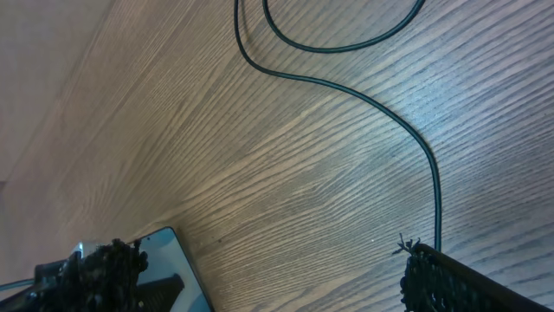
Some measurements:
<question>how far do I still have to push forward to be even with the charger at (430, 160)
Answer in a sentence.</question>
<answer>In the gripper's forward direction, the gap from the tips to the charger at (430, 160) measures 13.7 cm.</answer>
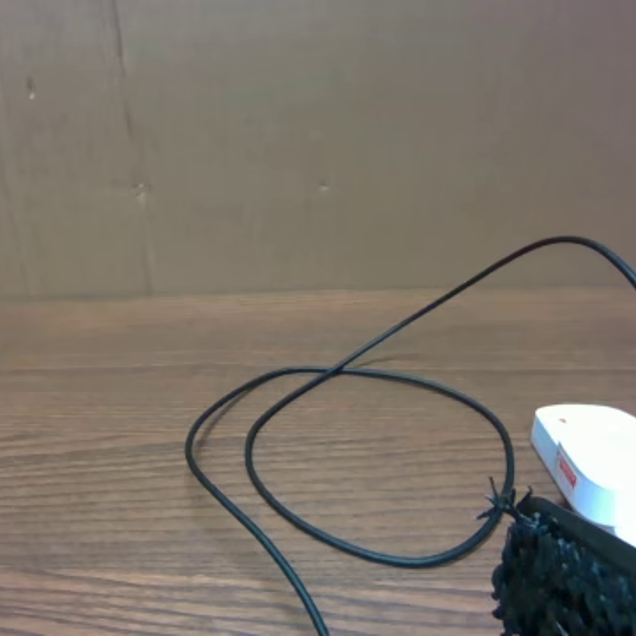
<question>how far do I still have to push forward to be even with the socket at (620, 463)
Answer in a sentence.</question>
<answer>In the gripper's forward direction, the gap from the tips to the socket at (620, 463) measures 15.4 cm.</answer>
